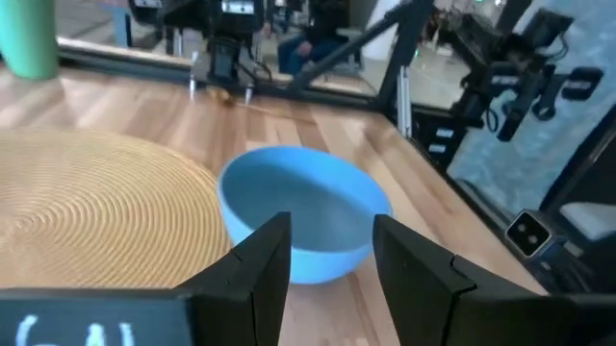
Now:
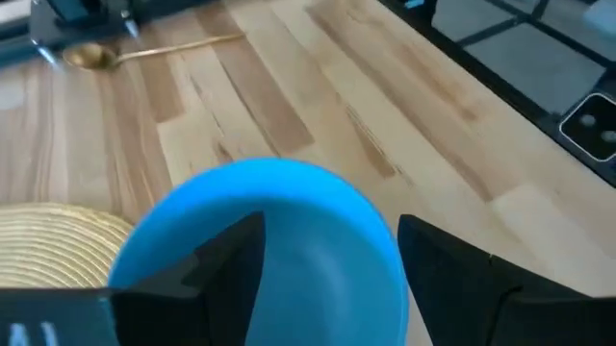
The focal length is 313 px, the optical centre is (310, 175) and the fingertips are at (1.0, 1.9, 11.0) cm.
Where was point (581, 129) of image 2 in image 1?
[518, 233]
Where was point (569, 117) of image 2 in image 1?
[511, 225]
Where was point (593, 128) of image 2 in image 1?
[524, 232]
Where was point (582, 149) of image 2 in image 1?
[517, 247]
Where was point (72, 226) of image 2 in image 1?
[177, 163]
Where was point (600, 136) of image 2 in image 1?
[527, 238]
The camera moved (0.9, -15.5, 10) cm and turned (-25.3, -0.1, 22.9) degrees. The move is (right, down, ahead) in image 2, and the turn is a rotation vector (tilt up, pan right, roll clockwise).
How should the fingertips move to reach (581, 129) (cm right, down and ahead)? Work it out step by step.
Match in image 1: (518, 233)
Lens distortion: small
With the camera's turn undone = (518, 233) rotated by (25.3, 0.1, -22.9) degrees = (513, 1)
Disparity in y = 1 - 129 = -128 px
Pixels from centre = 1 - 175 = -174 px
Depth = (focal length × move down - pixels from centre × move ahead) / disparity = (313 × (-15.5) - (-174) × 10) / (-128) = (-4851.5 - (-1740)) / (-128) = -3111.5 / (-128) = 24.3 cm
Right of the camera ≈ 21.4 cm
Down from the camera ≈ -3.6 cm
Offset = (right, down, depth) - fingertips = (21.4, -3.6, 24.3) - (1.0, 1.9, 11.0) = (20.4, -5.5, 13.3) cm
Between the fingers? no
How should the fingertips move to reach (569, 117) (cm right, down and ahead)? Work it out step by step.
Match in image 1: (511, 225)
Lens distortion: small
With the camera's turn undone = (511, 225) rotated by (25.3, 0.1, -22.9) degrees = (504, -5)
Disparity in y = -5 - 117 = -122 px
Pixels from centre = -5 - 175 = -180 px
Depth = (focal length × move down - pixels from centre × move ahead) / disparity = (313 × (-15.5) - (-180) × 10) / (-122) = (-4851.5 - (-1800)) / (-122) = -3051.5 / (-122) = 25.0 cm
Right of the camera ≈ 21.0 cm
Down from the camera ≈ -4.7 cm
Offset = (right, down, depth) - fingertips = (21.0, -4.7, 25.0) - (1.0, 1.9, 11.0) = (20.0, -6.6, 14.0) cm
Between the fingers? no
